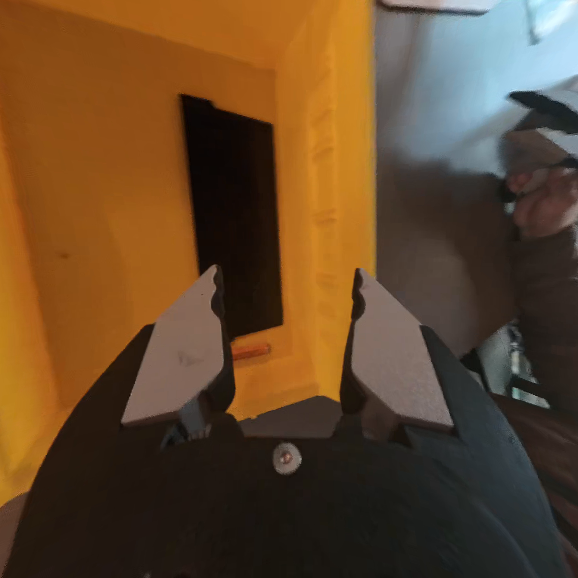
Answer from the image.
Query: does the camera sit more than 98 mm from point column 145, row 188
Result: Yes
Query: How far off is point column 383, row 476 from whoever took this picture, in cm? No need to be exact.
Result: 5 cm
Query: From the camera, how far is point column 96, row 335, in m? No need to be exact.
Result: 0.18 m
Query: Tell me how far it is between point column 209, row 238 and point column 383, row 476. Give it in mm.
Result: 193 mm
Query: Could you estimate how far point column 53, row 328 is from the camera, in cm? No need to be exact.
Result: 17 cm
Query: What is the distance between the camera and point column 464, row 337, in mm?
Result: 379 mm
